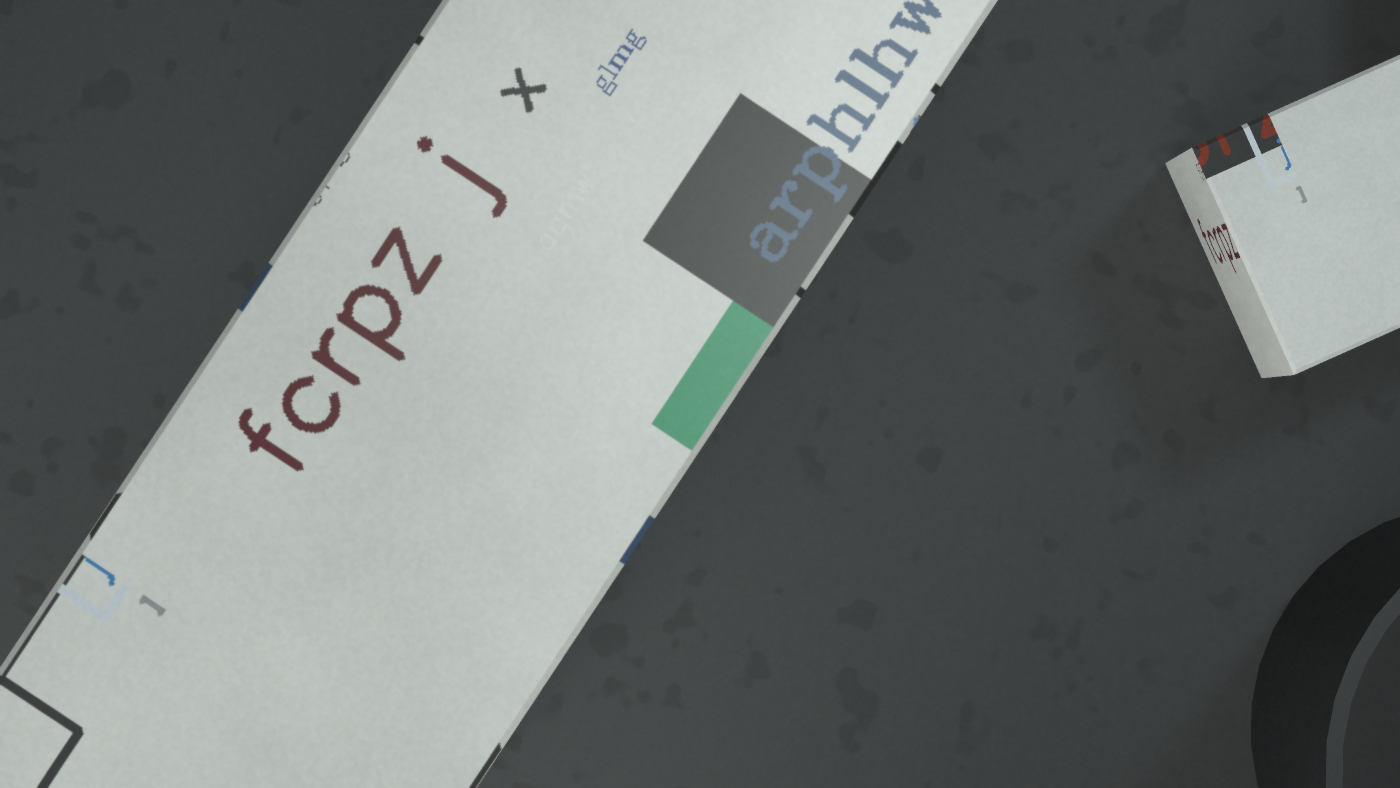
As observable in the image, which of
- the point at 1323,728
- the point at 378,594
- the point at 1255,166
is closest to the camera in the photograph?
the point at 378,594

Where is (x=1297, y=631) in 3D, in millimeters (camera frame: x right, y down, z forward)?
(117, 46, 702)

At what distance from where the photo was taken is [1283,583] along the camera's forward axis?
0.728m

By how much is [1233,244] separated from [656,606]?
0.138m

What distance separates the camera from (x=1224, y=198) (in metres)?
0.687

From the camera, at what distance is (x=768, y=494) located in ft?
2.390

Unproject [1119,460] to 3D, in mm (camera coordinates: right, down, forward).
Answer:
(85, 13, 728)

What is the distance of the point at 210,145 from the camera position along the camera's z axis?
729mm

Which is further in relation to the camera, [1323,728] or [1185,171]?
[1185,171]

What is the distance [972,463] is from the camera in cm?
72.8

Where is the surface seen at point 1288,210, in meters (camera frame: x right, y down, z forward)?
(0.113, -0.035, 0.687)

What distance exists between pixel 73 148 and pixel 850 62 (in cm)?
32.4

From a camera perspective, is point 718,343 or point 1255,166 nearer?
point 718,343

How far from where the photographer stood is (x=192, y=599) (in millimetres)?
440

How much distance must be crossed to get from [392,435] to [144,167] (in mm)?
303

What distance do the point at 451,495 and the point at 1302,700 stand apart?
276 millimetres

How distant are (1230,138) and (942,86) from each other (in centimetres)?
6.8

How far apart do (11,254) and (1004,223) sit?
20.1cm

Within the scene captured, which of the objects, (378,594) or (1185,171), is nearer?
(378,594)

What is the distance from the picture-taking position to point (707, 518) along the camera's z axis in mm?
728

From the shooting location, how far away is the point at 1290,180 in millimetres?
687

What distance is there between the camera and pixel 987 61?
0.729 meters

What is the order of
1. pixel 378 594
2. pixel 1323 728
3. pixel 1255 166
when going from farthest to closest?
pixel 1255 166 → pixel 1323 728 → pixel 378 594
